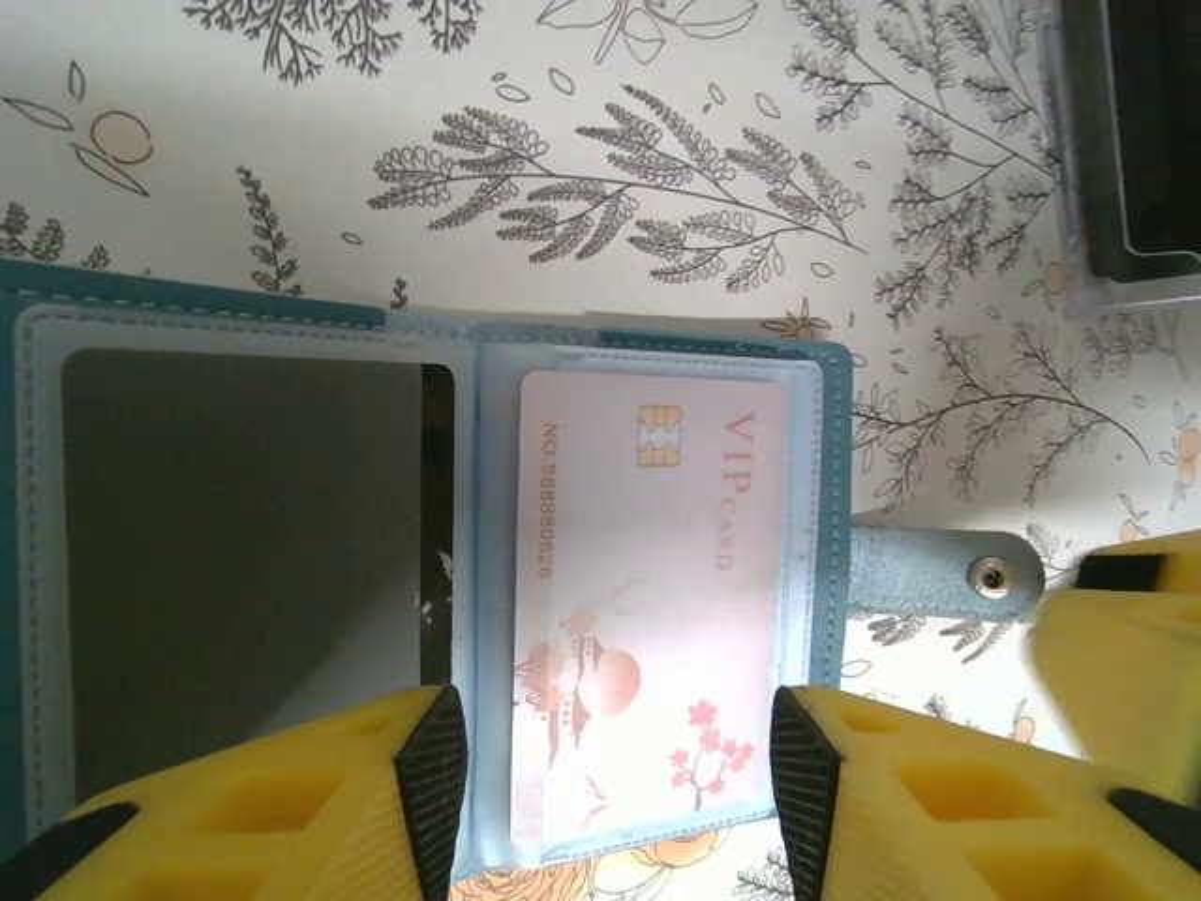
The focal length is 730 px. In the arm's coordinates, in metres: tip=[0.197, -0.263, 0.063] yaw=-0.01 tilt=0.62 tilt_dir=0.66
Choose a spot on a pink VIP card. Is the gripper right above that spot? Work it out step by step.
Pink VIP card: at (652, 473)
Spot straight below the gripper: (515, 636)
Gap right in the image: about 0.028 m
Gap up in the image: about 0.026 m
Image right, in the arm's axes = (cos(yaw), sin(yaw)) = (cos(-0.01), sin(-0.01)) = (1.000, -0.010)
Image up, in the arm's axes = (-sin(yaw), cos(yaw)) = (0.010, 1.000)
Move = gap right * image right + gap up * image up = 0.028 * (1.000, -0.010) + 0.026 * (0.010, 1.000) = (0.028, 0.026) m
Goal = tip + move = (0.197, -0.263) + (0.028, 0.026) = (0.225, -0.237) m
Length of the move = sqrt(0.028^2 + 0.026^2) = 0.038 m
Lined up (within 0.02 m)? 0.038 >= 0.02, so no
